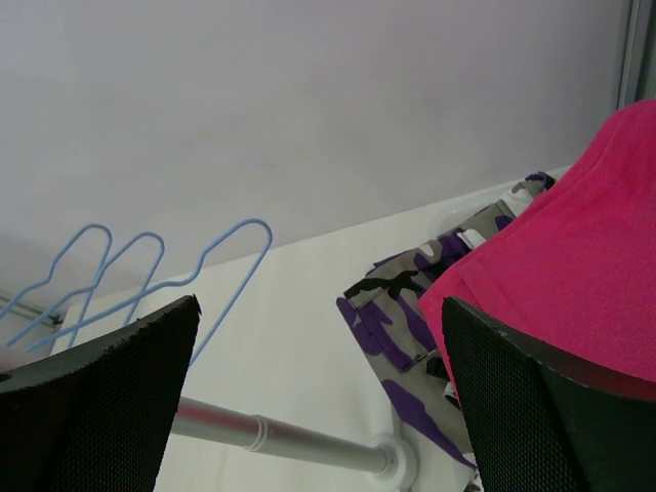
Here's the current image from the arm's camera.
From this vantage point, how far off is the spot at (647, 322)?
24.5 centimeters.

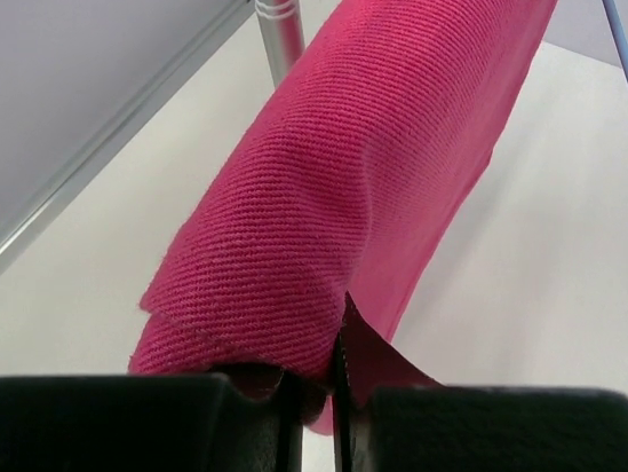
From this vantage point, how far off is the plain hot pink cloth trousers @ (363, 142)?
9.5 centimeters.

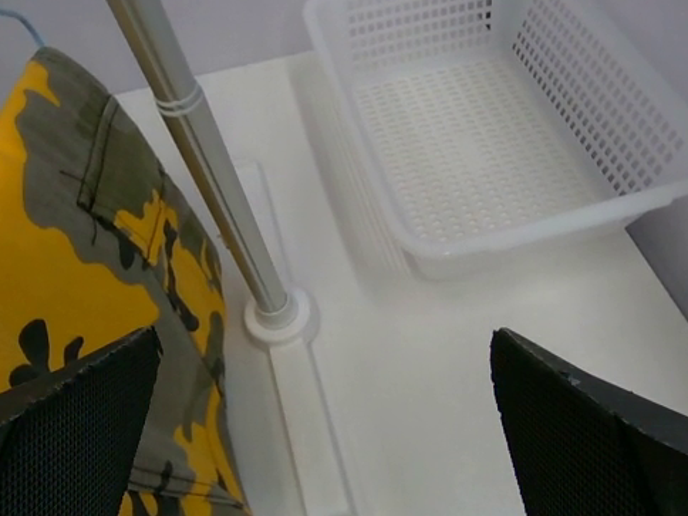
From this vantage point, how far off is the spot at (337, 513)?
38.0 centimeters.

